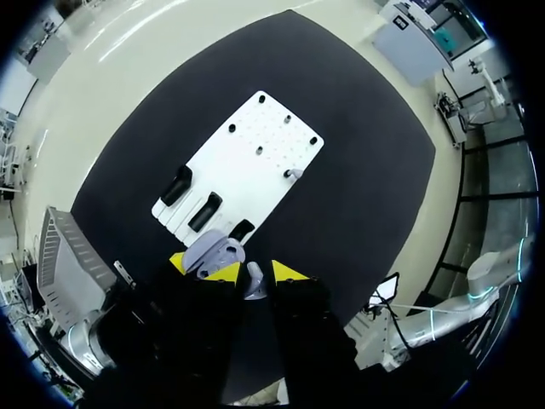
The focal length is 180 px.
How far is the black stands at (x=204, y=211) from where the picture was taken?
From the lens, the black stands at (x=204, y=211) is about 25.7 cm away.
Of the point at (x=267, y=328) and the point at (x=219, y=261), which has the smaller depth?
Looking at the point at (x=267, y=328) and the point at (x=219, y=261), what sits nearer the lens is the point at (x=219, y=261).
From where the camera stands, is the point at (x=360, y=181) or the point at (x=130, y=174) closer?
In the depth comparison of the point at (x=360, y=181) and the point at (x=130, y=174), the closer one is the point at (x=130, y=174).
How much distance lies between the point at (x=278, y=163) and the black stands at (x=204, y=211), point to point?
The estimated distance from the black stands at (x=204, y=211) to the point at (x=278, y=163) is 14.2 cm.
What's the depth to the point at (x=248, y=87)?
The point at (x=248, y=87) sits 30.2 cm from the camera.
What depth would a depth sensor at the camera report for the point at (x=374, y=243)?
The point at (x=374, y=243) sits 31.6 cm from the camera.
